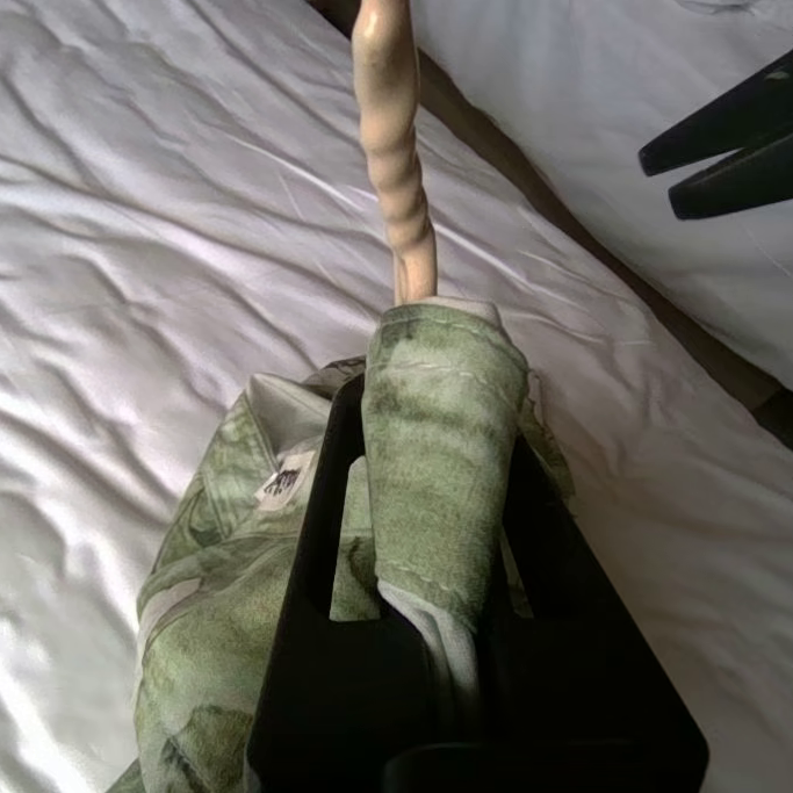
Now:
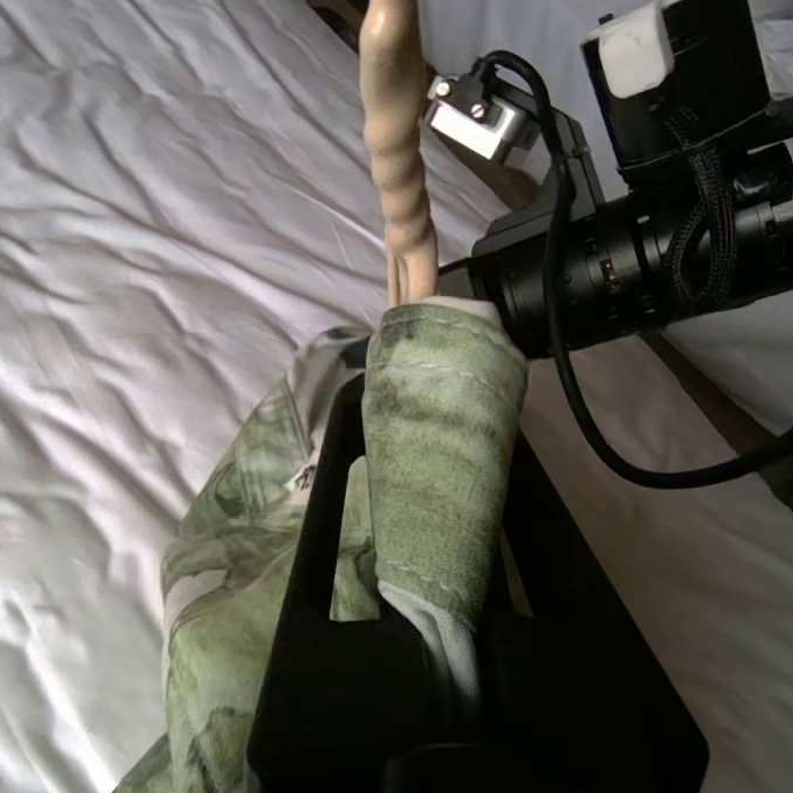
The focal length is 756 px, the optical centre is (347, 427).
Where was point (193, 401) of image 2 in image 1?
[142, 375]
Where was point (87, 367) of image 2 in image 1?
[23, 347]
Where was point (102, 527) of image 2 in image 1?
[54, 520]
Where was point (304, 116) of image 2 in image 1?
[239, 59]
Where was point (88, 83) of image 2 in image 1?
[0, 36]
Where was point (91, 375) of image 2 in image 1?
[28, 356]
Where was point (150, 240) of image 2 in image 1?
[82, 205]
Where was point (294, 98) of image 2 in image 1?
[226, 39]
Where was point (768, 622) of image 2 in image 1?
[761, 556]
